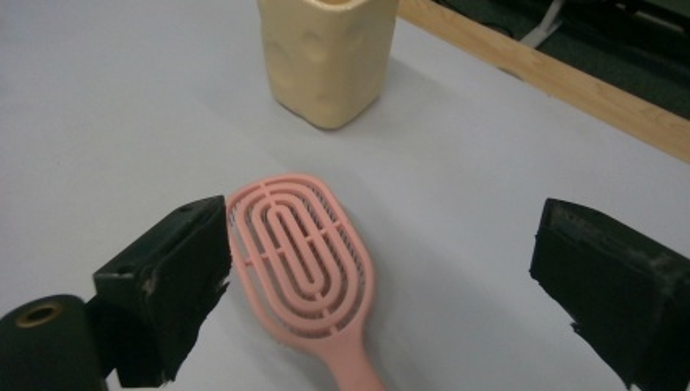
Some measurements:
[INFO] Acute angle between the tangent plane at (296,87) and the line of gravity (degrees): 2 deg
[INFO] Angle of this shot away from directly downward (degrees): 33 deg
